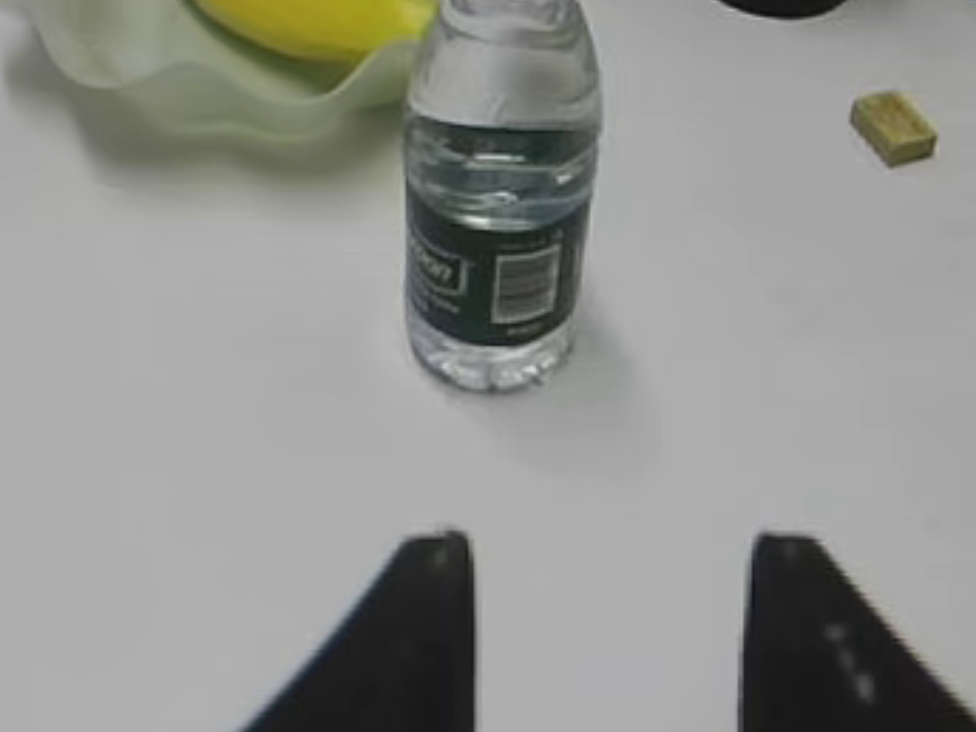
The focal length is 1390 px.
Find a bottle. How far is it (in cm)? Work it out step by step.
Position in the image: (497, 143)
Endpoints: (404, 130), (600, 130)
Size in the image = 600 - 404 = 196 px
True size: about 5.6 cm
Depth = focal length * true size / size in the image = 1390 * 5.6 / 196 = 39.7 cm
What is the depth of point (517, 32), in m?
0.374
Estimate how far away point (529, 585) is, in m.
0.413
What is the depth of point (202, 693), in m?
0.381
